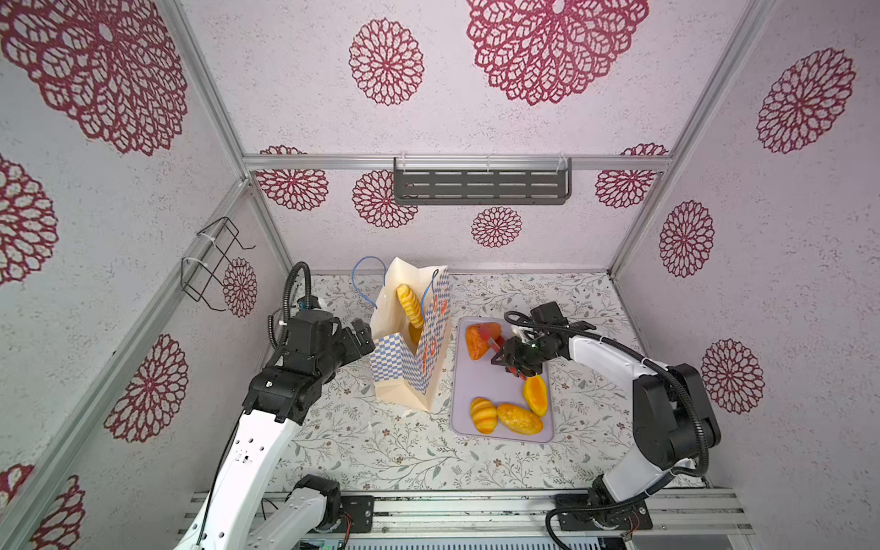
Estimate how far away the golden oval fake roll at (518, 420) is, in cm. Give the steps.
Edge pixels: (496, 410), (541, 430)
Actual size ~ 11.7 cm
Size in pixels = sqrt((541 - 496)**2 + (430 - 410)**2) = 49 px
Focal length ~ 340 px
Distance = focal length * actual size / size in pixels = 340 * 11.7 / 49 = 81.2 cm
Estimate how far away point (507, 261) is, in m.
1.269
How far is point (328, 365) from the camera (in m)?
0.565
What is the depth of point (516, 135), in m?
0.913
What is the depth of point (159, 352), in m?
0.688
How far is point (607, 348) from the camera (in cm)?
59.5
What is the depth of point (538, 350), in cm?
79.4
